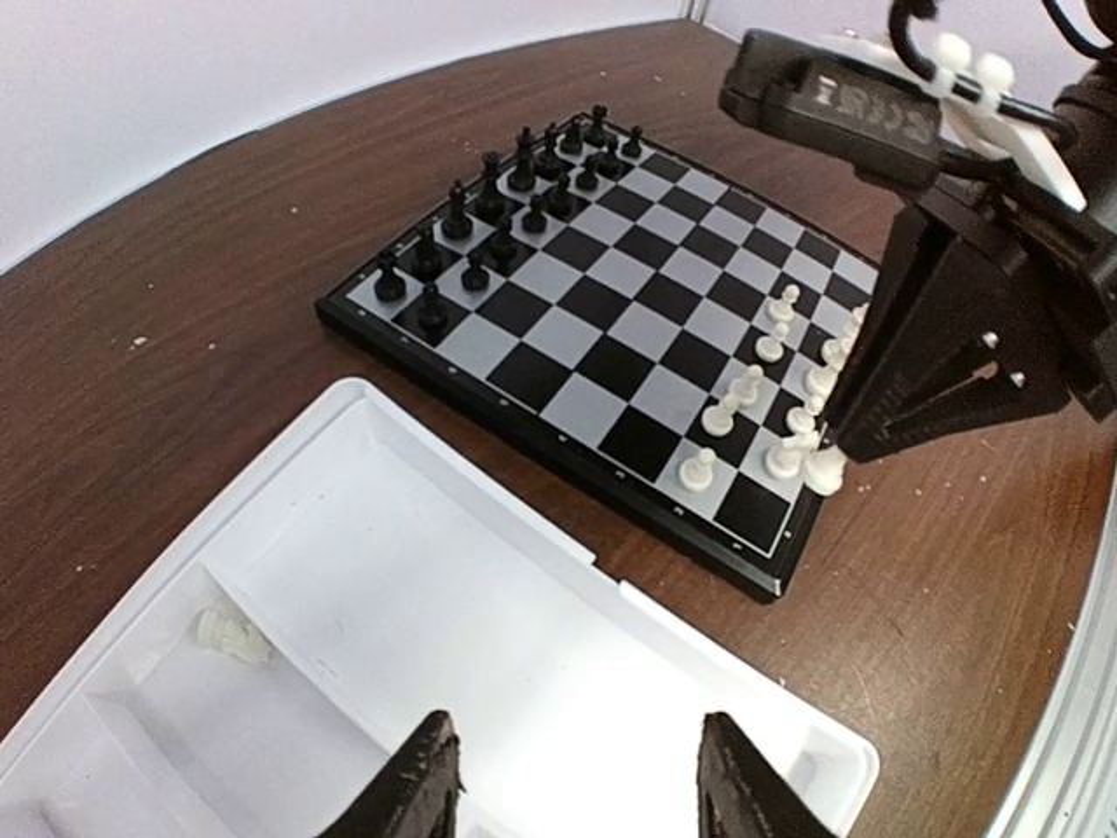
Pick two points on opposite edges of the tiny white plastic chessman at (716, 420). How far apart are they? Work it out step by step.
True span ~ 2.3 cm
Edge pixels: (705, 432), (738, 399)
Apparent span = sqrt((738 - 705)**2 + (432 - 399)**2) = 47 px
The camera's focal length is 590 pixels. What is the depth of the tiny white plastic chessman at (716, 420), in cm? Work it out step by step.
Distance from the camera = focal length * true span / apparent span = 590 * 2.3 / 47 = 28.9 cm
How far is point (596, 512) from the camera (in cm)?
27.5
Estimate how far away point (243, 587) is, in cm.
22.7
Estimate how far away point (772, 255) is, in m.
0.366
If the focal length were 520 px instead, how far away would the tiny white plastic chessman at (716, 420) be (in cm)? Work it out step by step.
Distance from the camera = focal length * true span / apparent span = 520 * 2.3 / 47 = 25.4 cm
